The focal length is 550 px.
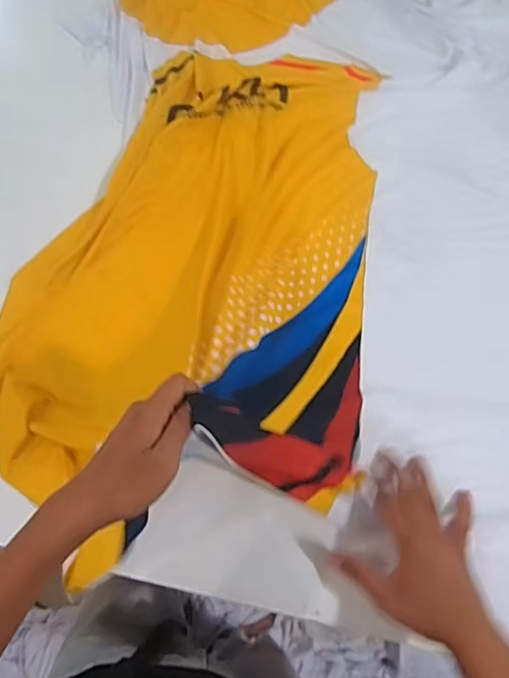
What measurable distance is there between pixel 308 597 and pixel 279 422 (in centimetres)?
18.5

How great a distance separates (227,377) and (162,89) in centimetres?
47.6

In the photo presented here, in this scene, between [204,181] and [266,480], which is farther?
[204,181]

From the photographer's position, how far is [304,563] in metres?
0.61

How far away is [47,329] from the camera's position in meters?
0.66

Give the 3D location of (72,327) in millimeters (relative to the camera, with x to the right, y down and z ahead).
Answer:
(-223, -15, 661)

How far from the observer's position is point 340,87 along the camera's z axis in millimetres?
787

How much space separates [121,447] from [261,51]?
660mm

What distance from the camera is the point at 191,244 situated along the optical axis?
70.0 cm

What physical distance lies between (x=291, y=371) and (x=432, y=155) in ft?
1.22

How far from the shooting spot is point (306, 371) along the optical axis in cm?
63.3

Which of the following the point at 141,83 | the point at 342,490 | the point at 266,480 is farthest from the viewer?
the point at 141,83

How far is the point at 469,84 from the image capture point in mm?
793

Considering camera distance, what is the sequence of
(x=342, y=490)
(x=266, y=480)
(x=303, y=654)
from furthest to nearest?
1. (x=303, y=654)
2. (x=342, y=490)
3. (x=266, y=480)

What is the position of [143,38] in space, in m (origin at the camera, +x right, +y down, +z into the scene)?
(-0.173, -0.469, 0.799)

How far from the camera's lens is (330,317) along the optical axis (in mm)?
679

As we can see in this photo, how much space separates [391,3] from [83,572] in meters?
0.89

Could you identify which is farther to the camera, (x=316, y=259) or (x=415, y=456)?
(x=316, y=259)

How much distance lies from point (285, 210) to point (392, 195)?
145mm

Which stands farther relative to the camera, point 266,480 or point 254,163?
point 254,163

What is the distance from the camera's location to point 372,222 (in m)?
0.73

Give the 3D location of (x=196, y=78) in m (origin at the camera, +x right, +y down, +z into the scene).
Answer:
(-0.085, -0.386, 0.771)

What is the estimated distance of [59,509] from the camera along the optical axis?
41.5 centimetres
